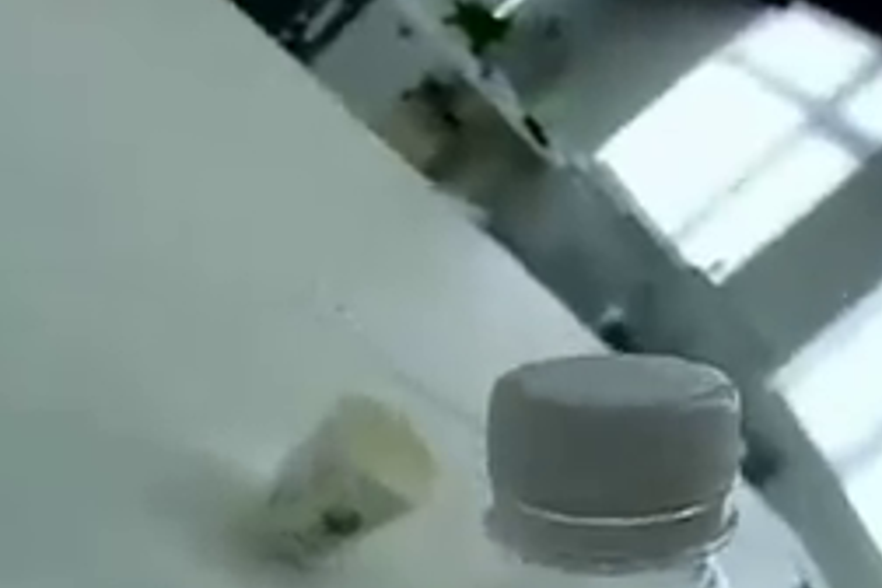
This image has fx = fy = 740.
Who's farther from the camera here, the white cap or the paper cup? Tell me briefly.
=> The paper cup, it's more distant.
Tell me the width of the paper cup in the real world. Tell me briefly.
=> My estimate is 55 mm.
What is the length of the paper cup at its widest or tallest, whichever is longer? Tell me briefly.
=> Approximately 100 mm.
